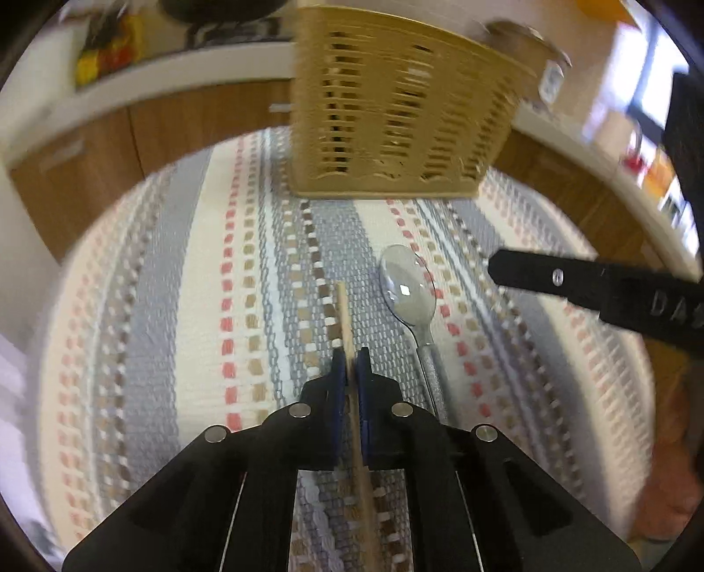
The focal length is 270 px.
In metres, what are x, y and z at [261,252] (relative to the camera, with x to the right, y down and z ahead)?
(-0.057, -0.024, 0.161)

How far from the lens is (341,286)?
0.154 metres

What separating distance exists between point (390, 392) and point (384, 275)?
0.085 m

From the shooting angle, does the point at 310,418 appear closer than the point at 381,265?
Yes

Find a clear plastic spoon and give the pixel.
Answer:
(406, 286)

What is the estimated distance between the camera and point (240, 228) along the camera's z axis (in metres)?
0.170

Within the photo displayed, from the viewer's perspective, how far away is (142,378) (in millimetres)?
104

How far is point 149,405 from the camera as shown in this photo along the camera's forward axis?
9.8cm

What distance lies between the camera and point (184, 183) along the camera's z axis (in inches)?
7.63

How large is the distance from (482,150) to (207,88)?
1.120 ft

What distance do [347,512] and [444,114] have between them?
0.240m

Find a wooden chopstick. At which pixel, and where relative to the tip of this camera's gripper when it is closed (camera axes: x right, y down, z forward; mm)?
[346, 317], offset (-3, -21, 12)

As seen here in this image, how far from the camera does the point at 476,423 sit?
11.8 cm

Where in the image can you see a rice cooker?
(528, 39)

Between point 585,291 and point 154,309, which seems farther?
point 154,309

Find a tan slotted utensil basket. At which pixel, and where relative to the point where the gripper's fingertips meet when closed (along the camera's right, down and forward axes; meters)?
[396, 118], offset (0.030, -0.151, 0.023)

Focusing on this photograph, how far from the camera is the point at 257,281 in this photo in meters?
0.149

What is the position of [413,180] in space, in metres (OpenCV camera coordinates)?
(0.050, -0.090, 0.203)

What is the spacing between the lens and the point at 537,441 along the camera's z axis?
11.3cm

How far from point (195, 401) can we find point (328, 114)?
0.179m

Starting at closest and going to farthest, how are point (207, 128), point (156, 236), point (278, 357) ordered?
point (278, 357) < point (156, 236) < point (207, 128)
